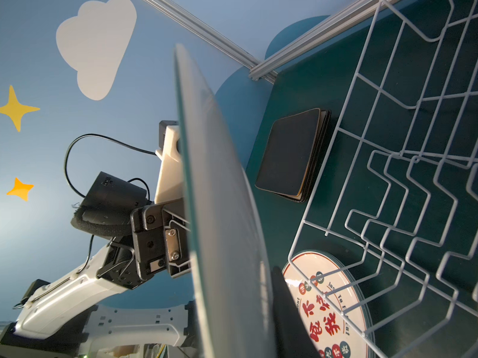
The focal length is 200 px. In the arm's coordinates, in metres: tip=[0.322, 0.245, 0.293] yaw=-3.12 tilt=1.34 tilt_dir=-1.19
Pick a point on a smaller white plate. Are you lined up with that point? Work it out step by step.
Smaller white plate: at (336, 341)
Where the gripper would land, going straight down: (463, 306)
Offset right in the picture ≈ -0.178 m
Offset up in the picture ≈ -0.028 m
Picture right, in the arm's axes = (cos(yaw), sin(yaw)) = (cos(-3.12), sin(-3.12)) = (-1.000, -0.022)
Picture up, in the arm's axes = (-sin(yaw), cos(yaw)) = (0.022, -1.000)
Move = offset right × picture right + offset up × picture up = -0.178 × (-1.000, -0.022) + (-0.028) × (0.022, -1.000) = (0.177, 0.032) m
Goal = tip + move = (0.322, 0.245) + (0.177, 0.032) = (0.499, 0.277) m
Distance to move = √(0.177² + 0.032²) = 0.180 m
Lined up (within 0.02 m)? 0.180 ≥ 0.02, so no
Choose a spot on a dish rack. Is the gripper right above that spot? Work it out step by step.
Dish rack: at (406, 231)
Where the gripper would land, going straight down: (463, 306)
Offset right in the picture ≈ -0.015 m
Offset up in the picture ≈ 0.080 m
Picture right, in the arm's axes = (cos(yaw), sin(yaw)) = (cos(-3.12), sin(-3.12)) = (-1.000, -0.022)
Picture up, in the arm's axes = (-sin(yaw), cos(yaw)) = (0.022, -1.000)
Move = offset right × picture right + offset up × picture up = -0.015 × (-1.000, -0.022) + 0.080 × (0.022, -1.000) = (0.017, -0.080) m
Goal = tip + move = (0.322, 0.245) + (0.017, -0.080) = (0.339, 0.165) m
Distance to move = √(0.017² + (-0.080)²) = 0.082 m
Lined up (within 0.02 m)? 0.082 ≥ 0.02, so no
